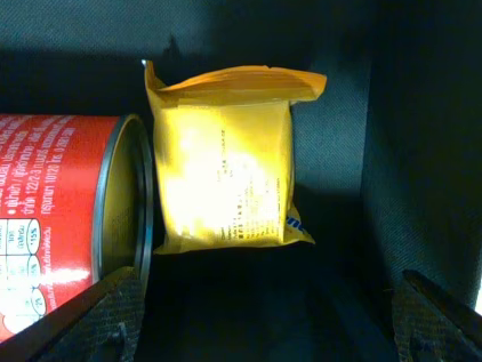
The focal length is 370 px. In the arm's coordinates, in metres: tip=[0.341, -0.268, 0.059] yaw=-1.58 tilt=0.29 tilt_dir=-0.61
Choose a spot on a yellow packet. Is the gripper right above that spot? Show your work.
Yellow packet: pixel (223, 128)
Spot straight below the gripper: (245, 231)
Offset right in the image ≈ -0.007 m
Offset up in the image ≈ 0.036 m
Image right, in the arm's axes = (cos(yaw), sin(yaw)) = (cos(-1.58), sin(-1.58)) = (-0.009, -1.000)
Image up, in the arm's axes = (-sin(yaw), cos(yaw)) = (1.000, -0.009)
Move = offset right × image right + offset up × image up = -0.007 × (-0.009, -1.000) + 0.036 × (1.000, -0.009) = (0.036, 0.007) m
New position = tip + move = (0.341, -0.268) + (0.036, 0.007) = (0.377, -0.261) m
Distance to move = √(0.036² + 0.007²) = 0.037 m
Lined up (within 0.02 m)? 0.037 ≥ 0.02, so no
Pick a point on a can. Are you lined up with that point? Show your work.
Can: pixel (25, 194)
Spot straight below the gripper: (245, 231)
Offset right in the image ≈ -0.055 m
Offset up in the image ≈ 0.025 m
Image right, in the arm's axes = (cos(yaw), sin(yaw)) = (cos(-1.58), sin(-1.58)) = (-0.009, -1.000)
Image up, in the arm's axes = (-sin(yaw), cos(yaw)) = (1.000, -0.009)
Move = offset right × image right + offset up × image up = -0.055 × (-0.009, -1.000) + 0.025 × (1.000, -0.009) = (0.025, 0.055) m
New position = tip + move = (0.341, -0.268) + (0.025, 0.055) = (0.366, -0.213) m
Distance to move = √(0.025² + 0.055²) = 0.060 m
Lined up (within 0.02 m)? 0.060 ≥ 0.02, so no
